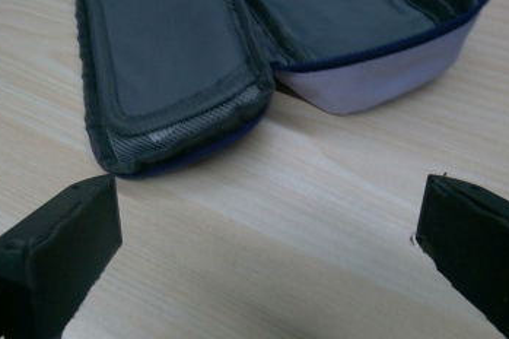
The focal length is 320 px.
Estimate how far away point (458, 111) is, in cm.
18.2
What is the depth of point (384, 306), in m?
0.135
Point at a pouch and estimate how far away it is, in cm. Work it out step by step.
Location: (327, 43)
Endpoints: (83, 83), (426, 83)
Span in pixels = 426 - 83 = 343 px
True span: about 19.9 cm
Depth = focal length * true span / span in pixels = 320 * 19.9 / 343 = 18.6 cm
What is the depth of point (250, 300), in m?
0.137
